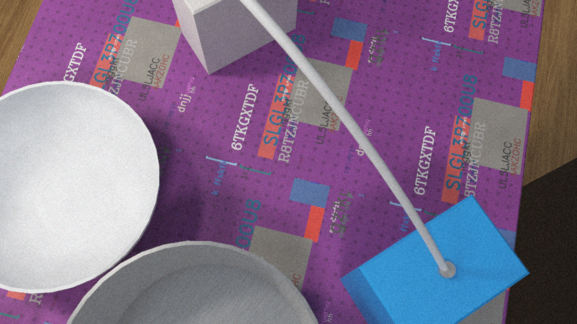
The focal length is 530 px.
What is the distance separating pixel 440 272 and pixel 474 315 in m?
0.149

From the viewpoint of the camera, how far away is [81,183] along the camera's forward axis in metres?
0.530

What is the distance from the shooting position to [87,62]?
57.2 cm

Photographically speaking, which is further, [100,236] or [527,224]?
[527,224]

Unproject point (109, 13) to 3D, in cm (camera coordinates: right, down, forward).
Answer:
(-19.9, -16.5, 58.9)

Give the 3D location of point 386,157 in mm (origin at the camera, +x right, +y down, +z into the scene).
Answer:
(101, -4, 551)

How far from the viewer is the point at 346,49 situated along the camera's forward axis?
23.05 inches

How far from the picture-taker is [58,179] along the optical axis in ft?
1.739

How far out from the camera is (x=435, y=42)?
591mm

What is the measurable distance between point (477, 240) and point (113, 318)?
31.9 cm

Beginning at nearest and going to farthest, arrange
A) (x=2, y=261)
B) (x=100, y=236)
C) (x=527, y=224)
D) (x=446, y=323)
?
(x=446, y=323), (x=2, y=261), (x=100, y=236), (x=527, y=224)

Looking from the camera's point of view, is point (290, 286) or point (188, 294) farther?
point (188, 294)

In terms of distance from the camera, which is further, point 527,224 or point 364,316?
point 527,224

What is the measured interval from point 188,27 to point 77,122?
145 mm

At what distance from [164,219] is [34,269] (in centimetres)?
12.3

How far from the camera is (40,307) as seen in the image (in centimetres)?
49.9

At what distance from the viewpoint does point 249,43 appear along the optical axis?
22.01 inches

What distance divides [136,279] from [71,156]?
0.161m

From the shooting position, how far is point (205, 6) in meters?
0.459

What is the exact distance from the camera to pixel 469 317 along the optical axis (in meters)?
0.507

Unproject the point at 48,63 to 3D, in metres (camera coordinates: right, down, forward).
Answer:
(-0.257, -0.106, 0.570)

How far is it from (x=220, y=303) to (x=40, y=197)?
20.7 cm

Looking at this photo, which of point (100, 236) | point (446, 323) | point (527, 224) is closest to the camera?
point (446, 323)
